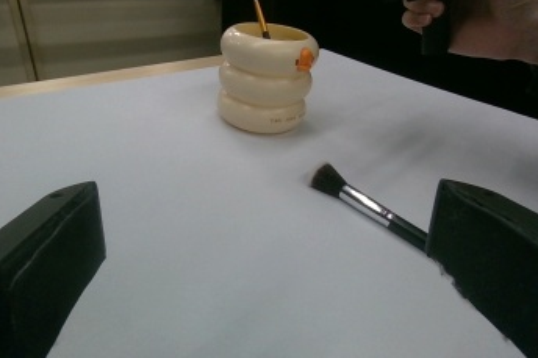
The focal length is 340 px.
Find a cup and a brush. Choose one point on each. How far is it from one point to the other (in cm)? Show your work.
Cup: at (265, 74), depth ≈ 32.6 cm
Brush: at (329, 182), depth ≈ 28.5 cm
Difference in the image plane ≈ 11.4 cm
Depth difference = 32.6 − 28.5 = 4.1 cm
Total distance = √(difference in the image plane² + depth difference²) = √(11.4² + 4.1²) = 12.1 cm
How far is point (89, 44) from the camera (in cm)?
148.1
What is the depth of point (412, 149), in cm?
37.3
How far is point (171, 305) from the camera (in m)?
0.188
